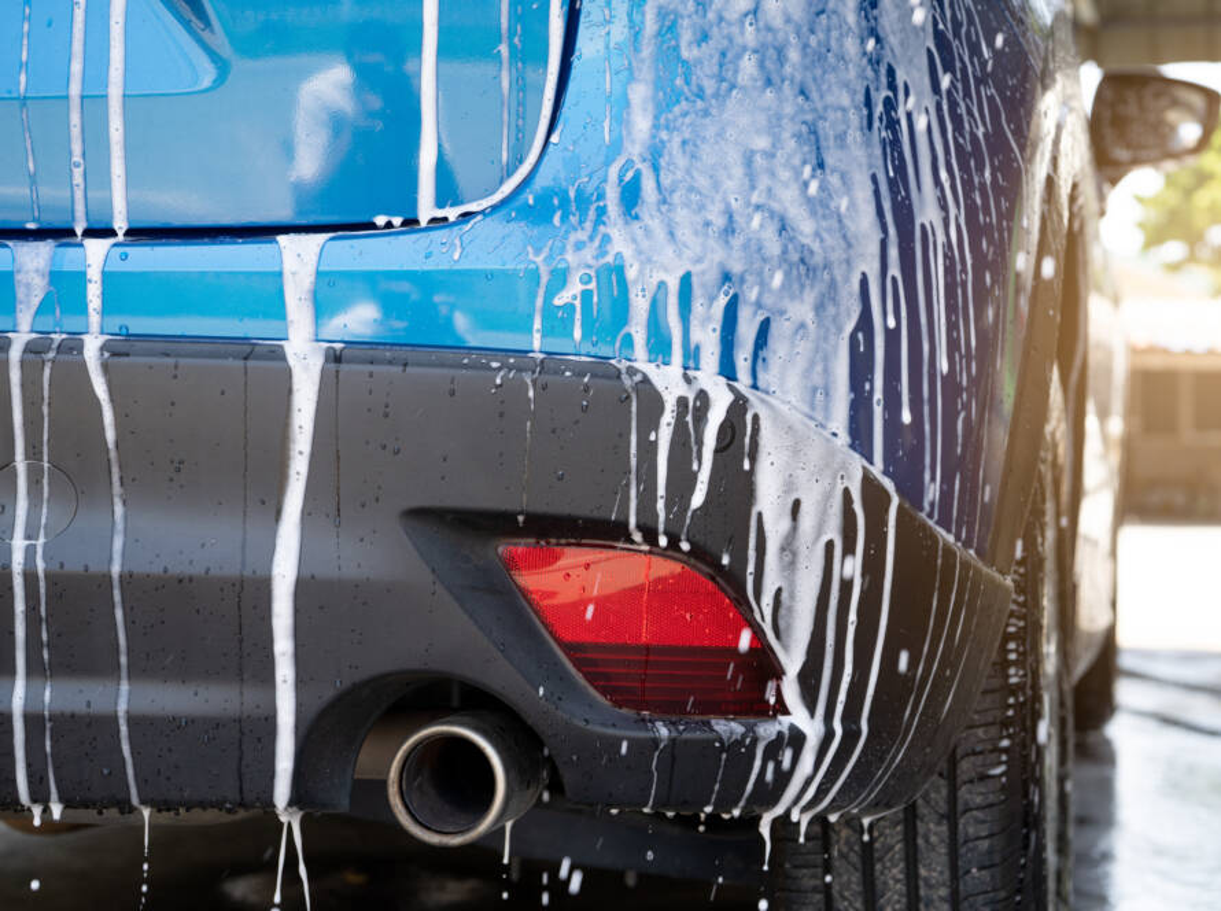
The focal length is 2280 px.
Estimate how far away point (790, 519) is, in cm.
123.4
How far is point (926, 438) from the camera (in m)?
1.284
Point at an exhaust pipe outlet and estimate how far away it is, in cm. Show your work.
Pixel: (464, 777)
Endpoints: (390, 807), (541, 747)
Span in pixels = √((541 - 390)² + (807 - 747)²) = 162 px
True span ≈ 9.0 cm
Distance from the camera = focal length × true span / span in pixels = 2280 × 9.0 / 162 = 126.7 cm
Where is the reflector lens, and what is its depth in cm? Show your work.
Pixel: (646, 630)
Endpoints: (501, 550), (775, 701)
Span in pixels = √((775 - 501)² + (701 - 550)²) = 313 px
True span ≈ 17.0 cm
Distance from the camera = focal length × true span / span in pixels = 2280 × 17.0 / 313 = 123.8 cm
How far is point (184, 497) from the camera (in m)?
1.235
